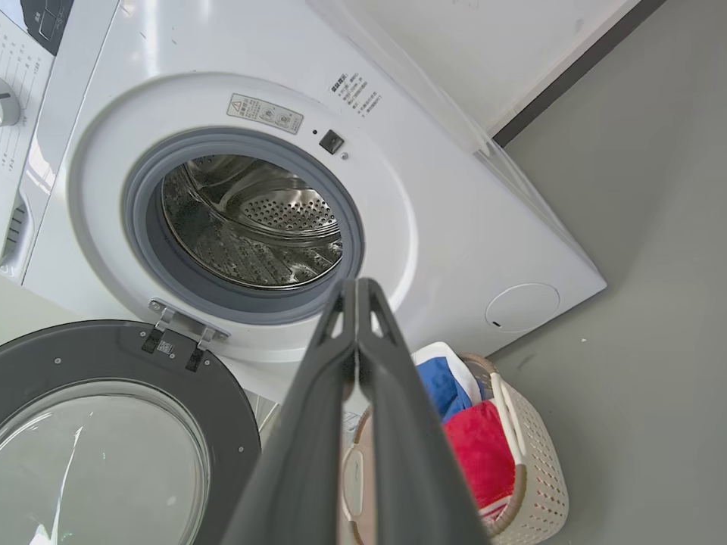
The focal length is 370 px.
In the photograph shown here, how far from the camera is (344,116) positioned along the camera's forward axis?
396 mm

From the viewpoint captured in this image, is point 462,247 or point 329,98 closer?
point 329,98

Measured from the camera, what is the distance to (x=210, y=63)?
361 millimetres

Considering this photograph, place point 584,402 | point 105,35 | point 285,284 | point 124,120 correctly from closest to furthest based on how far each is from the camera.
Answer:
point 105,35, point 124,120, point 584,402, point 285,284

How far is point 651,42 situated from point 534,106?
25.6 centimetres

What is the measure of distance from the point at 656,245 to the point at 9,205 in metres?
0.927

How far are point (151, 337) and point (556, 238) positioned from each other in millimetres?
617

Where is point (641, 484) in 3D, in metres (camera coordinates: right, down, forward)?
(0.326, 0.250, 0.439)

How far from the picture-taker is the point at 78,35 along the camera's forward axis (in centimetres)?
34.6

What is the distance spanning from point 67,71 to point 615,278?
771 millimetres

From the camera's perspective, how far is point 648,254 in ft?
1.872

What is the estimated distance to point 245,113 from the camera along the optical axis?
0.413 metres

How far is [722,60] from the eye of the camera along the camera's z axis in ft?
2.042

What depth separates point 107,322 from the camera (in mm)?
552

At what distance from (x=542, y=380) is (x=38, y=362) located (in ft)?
2.419

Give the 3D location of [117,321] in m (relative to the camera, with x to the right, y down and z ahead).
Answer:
(-0.381, 0.075, 0.560)

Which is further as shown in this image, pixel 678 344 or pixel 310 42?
pixel 678 344

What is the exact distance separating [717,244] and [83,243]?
878 millimetres

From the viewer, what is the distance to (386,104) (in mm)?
387

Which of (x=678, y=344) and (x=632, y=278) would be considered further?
(x=632, y=278)

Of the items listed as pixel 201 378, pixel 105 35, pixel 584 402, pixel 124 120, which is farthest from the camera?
pixel 201 378

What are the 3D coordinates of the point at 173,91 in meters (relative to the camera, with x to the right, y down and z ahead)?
(-0.205, -0.196, 0.391)

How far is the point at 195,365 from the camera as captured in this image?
602 millimetres
